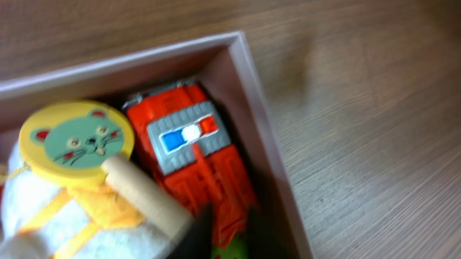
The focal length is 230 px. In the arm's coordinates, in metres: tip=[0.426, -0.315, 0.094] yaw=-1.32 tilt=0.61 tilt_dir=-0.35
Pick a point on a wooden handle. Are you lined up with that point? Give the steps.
Wooden handle: pixel (163, 211)
Where the gripper would land if lowered straight down: (208, 196)
Offset right in the image ≈ -0.023 m
Offset up in the image ≈ -0.004 m
Image right, in the arm's axes = (cos(yaw), sin(yaw)) = (cos(-1.32), sin(-1.32)) = (0.248, -0.969)
Image up, in the arm's axes = (-sin(yaw), cos(yaw)) = (0.969, 0.248)
Move = offset right × image right + offset up × image up = -0.023 × (0.248, -0.969) + (-0.004) × (0.969, 0.248) = (-0.010, 0.021) m
Goal = tip + move = (0.426, -0.315) + (-0.010, 0.021) = (0.416, -0.294) m
Length of the move = √((-0.010)² + 0.021²) = 0.023 m
Lined up (within 0.02 m)? 0.023 ≥ 0.02, so no
